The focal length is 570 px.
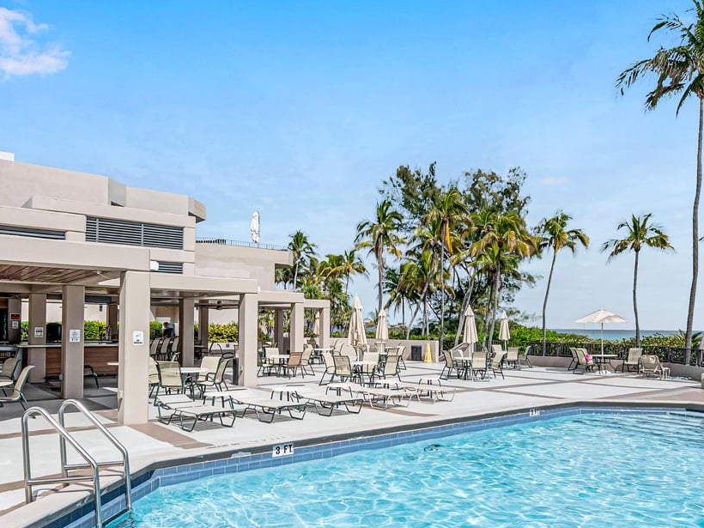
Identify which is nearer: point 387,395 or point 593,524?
point 593,524

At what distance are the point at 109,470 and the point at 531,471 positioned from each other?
5899 mm

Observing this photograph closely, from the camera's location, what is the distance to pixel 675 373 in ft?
70.8

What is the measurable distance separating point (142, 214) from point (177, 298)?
3.36 meters

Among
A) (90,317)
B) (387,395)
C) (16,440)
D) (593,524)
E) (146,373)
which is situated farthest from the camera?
(90,317)

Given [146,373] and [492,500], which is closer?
[492,500]

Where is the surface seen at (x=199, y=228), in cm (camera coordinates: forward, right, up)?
(3931, -1013, 211)

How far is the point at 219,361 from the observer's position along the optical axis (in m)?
12.9

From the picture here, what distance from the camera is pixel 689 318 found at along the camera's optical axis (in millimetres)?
21658

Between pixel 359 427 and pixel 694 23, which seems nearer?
pixel 359 427

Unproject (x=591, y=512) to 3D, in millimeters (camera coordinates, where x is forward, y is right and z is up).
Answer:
(6480, 2878, -2996)

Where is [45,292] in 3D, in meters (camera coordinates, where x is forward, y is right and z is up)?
(16.11, -8.39, -0.88)

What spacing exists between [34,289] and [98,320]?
25.2 meters

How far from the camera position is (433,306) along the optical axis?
1802 inches

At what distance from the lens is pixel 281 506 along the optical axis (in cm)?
653

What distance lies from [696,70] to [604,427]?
14.0 metres

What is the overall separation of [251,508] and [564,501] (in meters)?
3.90

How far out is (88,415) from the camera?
17.5ft

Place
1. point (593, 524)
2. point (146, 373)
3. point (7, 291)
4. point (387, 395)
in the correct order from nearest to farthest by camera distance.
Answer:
point (593, 524) → point (146, 373) → point (387, 395) → point (7, 291)

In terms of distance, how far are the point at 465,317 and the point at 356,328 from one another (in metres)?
4.61

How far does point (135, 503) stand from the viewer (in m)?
6.42

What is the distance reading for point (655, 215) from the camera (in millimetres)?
28282

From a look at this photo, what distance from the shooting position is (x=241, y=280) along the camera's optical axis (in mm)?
16755
